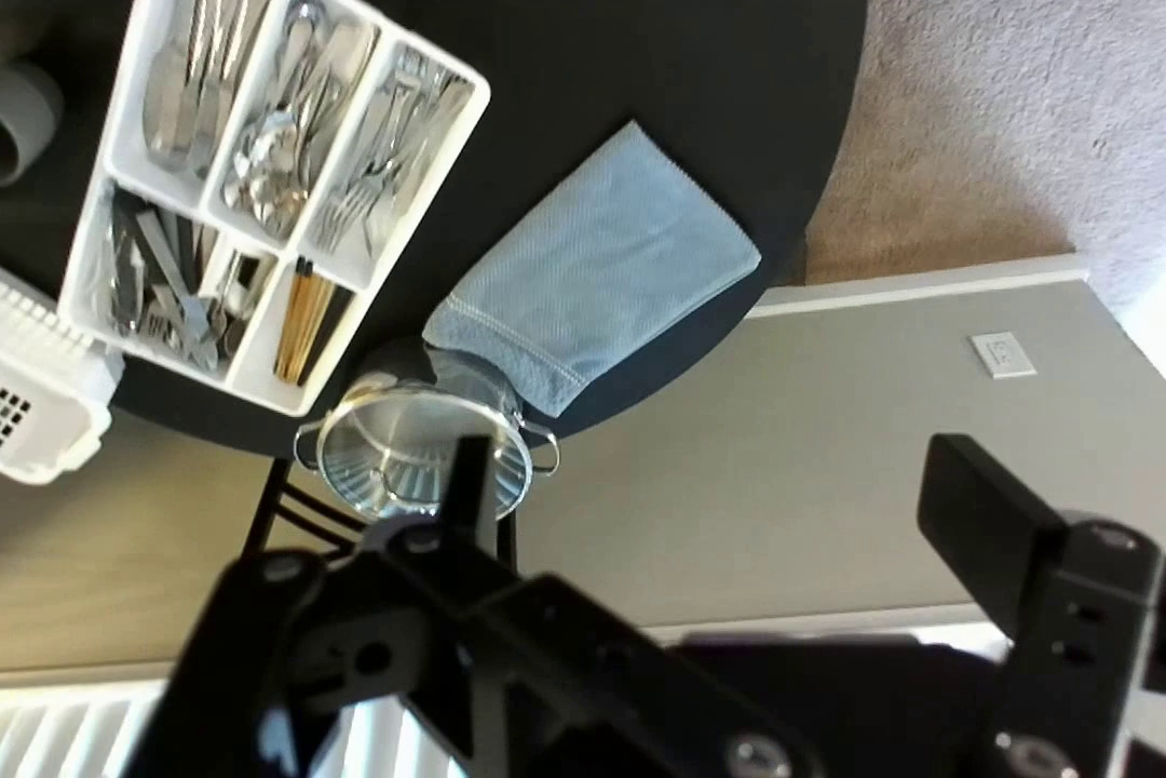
(1) In the real world, how long is the grey-blue cloth seen at (626,250)? I need it in mm. Digits only.
Solution: 309
(2) Tell me the distance from the viewpoint to the white cutlery tray seen at (179,192). I need it in mm. Digits only.
Solution: 790
